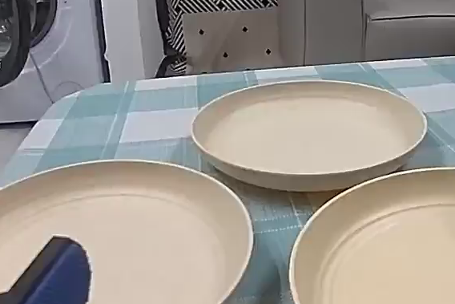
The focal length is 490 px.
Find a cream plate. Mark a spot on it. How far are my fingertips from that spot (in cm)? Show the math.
Where the fingertips would meet: pixel (294, 224), depth ≈ 13.1 cm
Cream plate: pixel (315, 133), depth ≈ 44.4 cm
Ahead = object depth − fingertip depth = 44.4 − 13.1 = 31.3 cm
Right of the fingertips ≈ 1.8 cm
Down from the fingertips ≈ -0.1 cm
Total distance = √(ahead² + right² + down²) = √(31.3² + 1.8² + (-0.1)²) = 31.4 cm
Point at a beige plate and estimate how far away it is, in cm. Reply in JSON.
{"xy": [395, 267], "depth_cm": 25.5}
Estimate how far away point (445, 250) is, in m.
0.265
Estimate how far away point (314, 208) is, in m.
0.330
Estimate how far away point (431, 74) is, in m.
0.603
